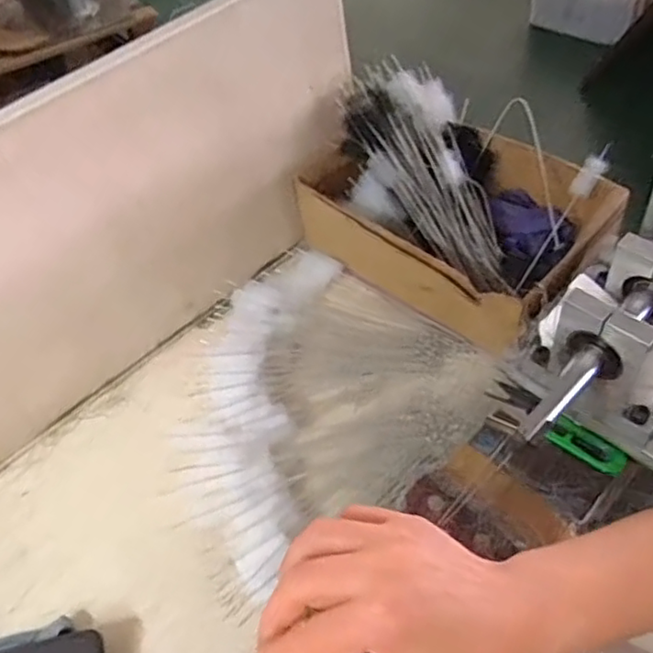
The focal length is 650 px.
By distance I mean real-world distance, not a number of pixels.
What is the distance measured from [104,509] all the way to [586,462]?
1.267ft

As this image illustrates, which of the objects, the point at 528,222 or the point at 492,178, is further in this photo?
the point at 492,178

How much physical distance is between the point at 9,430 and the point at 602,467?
1.666 ft

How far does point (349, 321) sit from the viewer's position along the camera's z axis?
66.9 centimetres

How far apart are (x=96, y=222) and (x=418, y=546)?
1.323 feet

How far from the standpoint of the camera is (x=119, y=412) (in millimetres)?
619

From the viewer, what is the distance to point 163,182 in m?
0.593

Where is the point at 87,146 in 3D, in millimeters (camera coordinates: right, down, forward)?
(-192, -145, 527)

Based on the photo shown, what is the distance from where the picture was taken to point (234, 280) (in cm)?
68.4

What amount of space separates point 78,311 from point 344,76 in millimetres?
357

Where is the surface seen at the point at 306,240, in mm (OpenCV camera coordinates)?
(-21, -94, 712)

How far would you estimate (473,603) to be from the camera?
0.295 meters

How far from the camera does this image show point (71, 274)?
0.574 meters

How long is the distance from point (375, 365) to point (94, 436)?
26.9 cm

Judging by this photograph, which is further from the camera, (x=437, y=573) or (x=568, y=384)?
(x=568, y=384)

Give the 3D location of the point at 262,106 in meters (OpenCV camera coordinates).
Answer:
(-0.060, -0.209, 0.618)

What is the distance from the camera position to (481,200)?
0.651 metres

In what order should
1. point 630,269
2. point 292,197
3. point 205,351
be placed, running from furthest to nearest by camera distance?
point 292,197 > point 205,351 > point 630,269

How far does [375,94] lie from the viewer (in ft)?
2.186

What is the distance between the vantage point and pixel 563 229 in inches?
26.12

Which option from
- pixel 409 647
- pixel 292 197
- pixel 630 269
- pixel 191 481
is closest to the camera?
pixel 409 647

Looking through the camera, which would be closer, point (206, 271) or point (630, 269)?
point (630, 269)

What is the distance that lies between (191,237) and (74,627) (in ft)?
1.141
